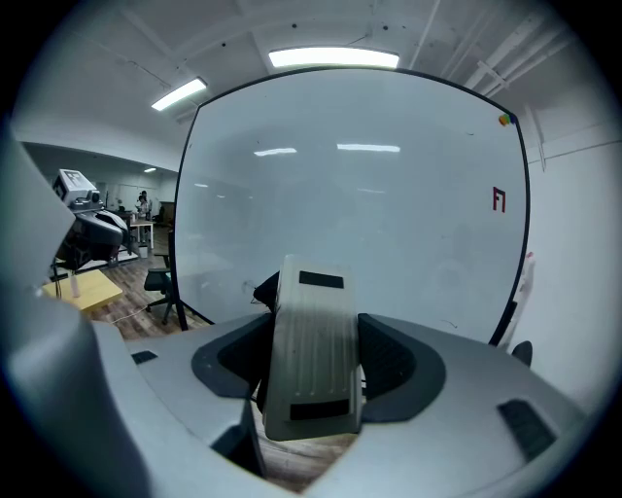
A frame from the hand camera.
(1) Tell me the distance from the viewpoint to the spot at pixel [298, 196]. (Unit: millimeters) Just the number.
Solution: 335
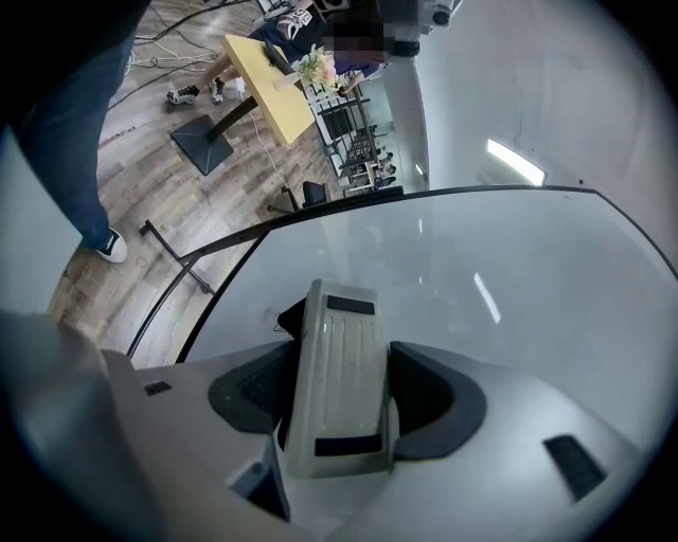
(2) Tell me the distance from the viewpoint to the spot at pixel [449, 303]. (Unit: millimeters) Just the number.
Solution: 124
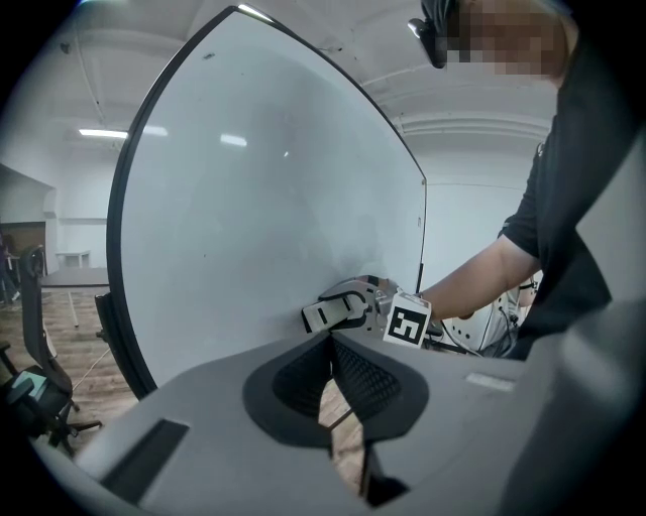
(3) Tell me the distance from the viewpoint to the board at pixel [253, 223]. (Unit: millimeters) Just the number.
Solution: 211
